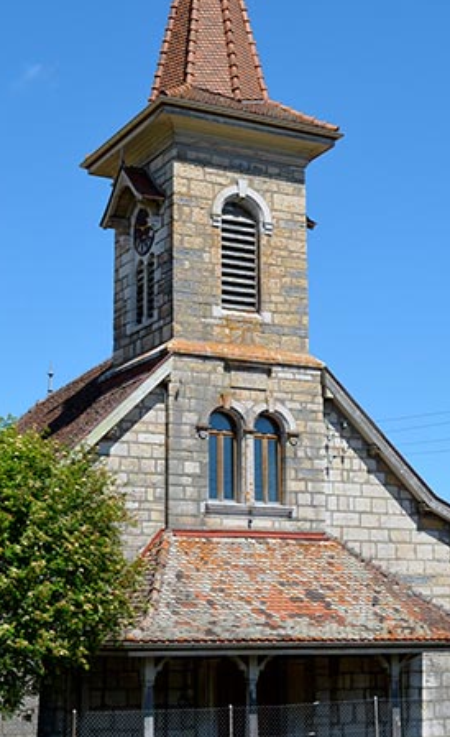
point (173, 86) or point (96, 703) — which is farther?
point (173, 86)

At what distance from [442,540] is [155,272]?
8438 millimetres

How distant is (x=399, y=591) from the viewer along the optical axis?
2447 cm

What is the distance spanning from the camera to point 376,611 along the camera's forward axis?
22988mm

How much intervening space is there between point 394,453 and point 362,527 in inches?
67.4

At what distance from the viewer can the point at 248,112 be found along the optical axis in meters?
26.0

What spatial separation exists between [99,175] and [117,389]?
6211mm

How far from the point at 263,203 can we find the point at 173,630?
1029 centimetres

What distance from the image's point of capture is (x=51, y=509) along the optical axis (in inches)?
761

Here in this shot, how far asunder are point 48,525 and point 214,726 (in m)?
6.28

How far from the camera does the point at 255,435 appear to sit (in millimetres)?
25569

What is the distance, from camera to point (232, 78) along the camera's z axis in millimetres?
27353

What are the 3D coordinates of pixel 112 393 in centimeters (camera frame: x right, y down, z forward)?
(-230, 52, 2577)

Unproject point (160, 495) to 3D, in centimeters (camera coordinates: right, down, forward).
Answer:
(-125, 244, 2429)

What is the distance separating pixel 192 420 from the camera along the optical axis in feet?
81.4

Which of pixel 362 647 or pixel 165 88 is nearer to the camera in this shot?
pixel 362 647

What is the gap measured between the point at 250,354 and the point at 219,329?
0.83 meters

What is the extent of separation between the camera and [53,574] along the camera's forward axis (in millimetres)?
19019

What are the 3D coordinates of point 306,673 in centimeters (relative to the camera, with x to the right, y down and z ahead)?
(157, 586, 2447)

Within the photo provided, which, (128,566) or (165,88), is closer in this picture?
(128,566)

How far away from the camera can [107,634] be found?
64.9ft
